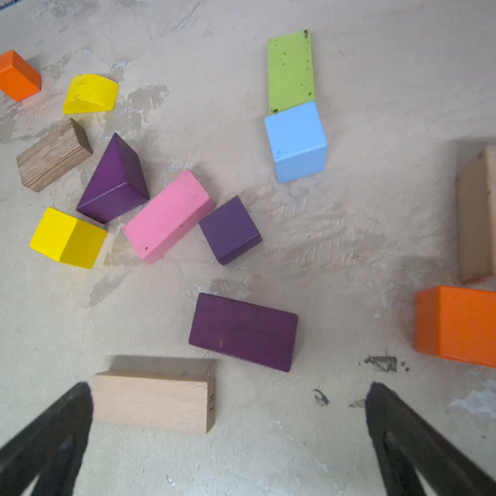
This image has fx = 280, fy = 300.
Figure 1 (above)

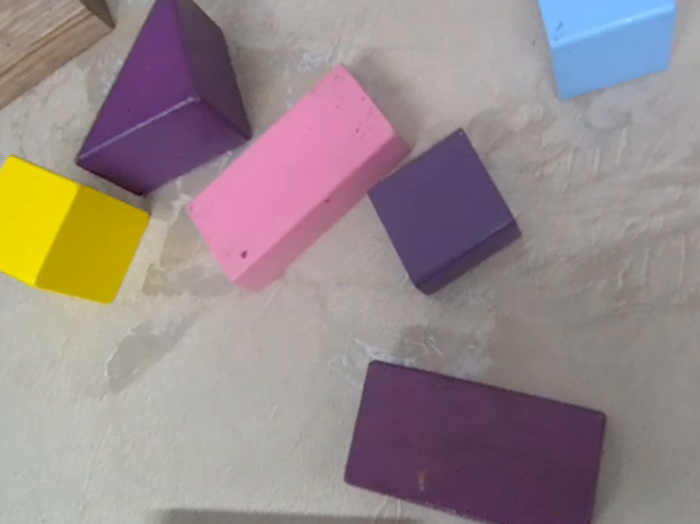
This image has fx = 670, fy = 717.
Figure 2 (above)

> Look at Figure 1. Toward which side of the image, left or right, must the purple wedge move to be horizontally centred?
right
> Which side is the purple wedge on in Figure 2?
left
